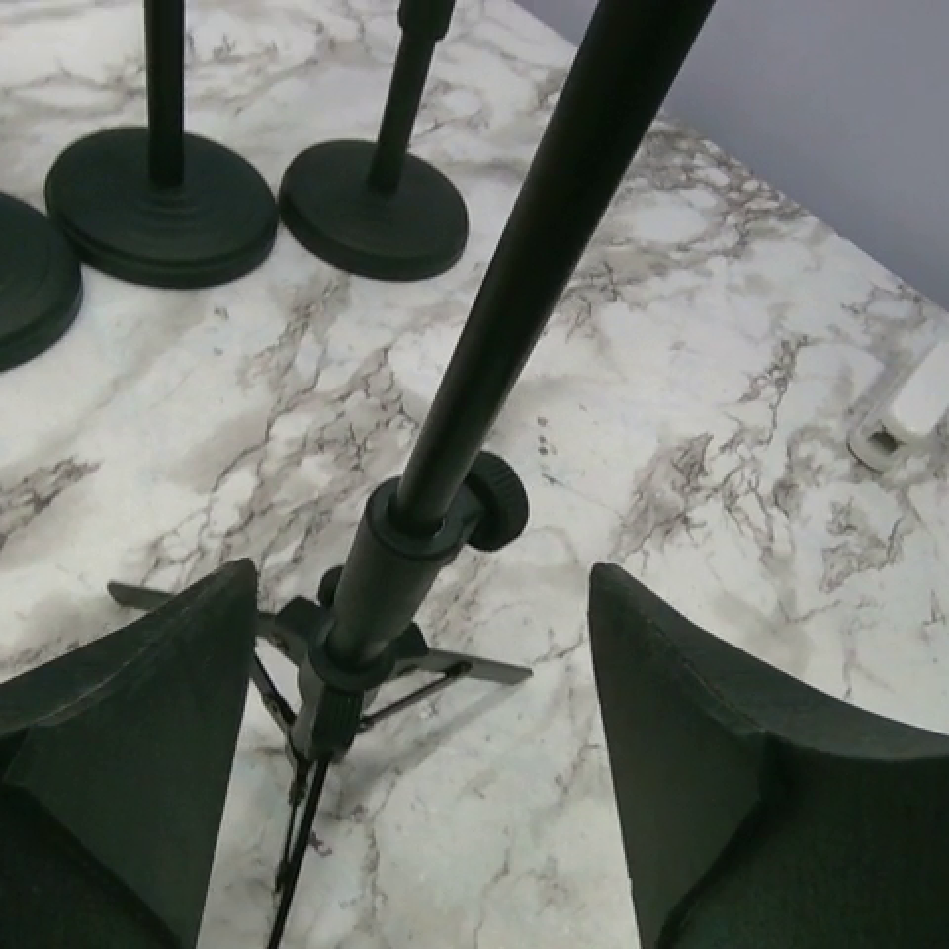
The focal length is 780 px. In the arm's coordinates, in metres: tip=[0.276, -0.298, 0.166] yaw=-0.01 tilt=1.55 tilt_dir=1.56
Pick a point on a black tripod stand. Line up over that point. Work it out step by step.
Black tripod stand: at (356, 641)
Going straight down, the gripper lands at: (422, 582)
Error right in the picture ~ -0.007 m
Error up in the picture ~ 0.003 m
Picture right, in the arm's axes = (cos(yaw), sin(yaw)) = (cos(-0.01), sin(-0.01)) = (1.000, -0.010)
Picture up, in the arm's axes = (-sin(yaw), cos(yaw)) = (0.010, 1.000)
Move = error right * picture right + error up * picture up = -0.007 * (1.000, -0.010) + 0.003 * (0.010, 1.000) = (-0.007, 0.003) m
Goal = tip + move = (0.276, -0.298) + (-0.007, 0.003) = (0.269, -0.295) m
Length of the move = sqrt((-0.007)**2 + 0.003**2) = 0.008 m
Already lined up (within 0.02 m)? 0.008 < 0.02, so yes
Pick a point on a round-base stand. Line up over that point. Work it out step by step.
Round-base stand: at (404, 236)
Going straight down, the gripper lands at: (422, 582)
Error right in the picture ~ 0.010 m (measured in the arm's xy plane; from this camera angle, the point appears left of the landing spot)
Error up in the picture ~ 0.293 m
Picture right, in the arm's axes = (cos(yaw), sin(yaw)) = (cos(-0.01), sin(-0.01)) = (1.000, -0.010)
Picture up, in the arm's axes = (-sin(yaw), cos(yaw)) = (0.010, 1.000)
Move = error right * picture right + error up * picture up = 0.010 * (1.000, -0.010) + 0.293 * (0.010, 1.000) = (0.013, 0.293) m
Goal = tip + move = (0.276, -0.298) + (0.013, 0.293) = (0.289, -0.005) m
Length of the move = sqrt(0.013**2 + 0.293**2) = 0.293 m
Already lined up (within 0.02 m)? 0.293 >= 0.02, so no
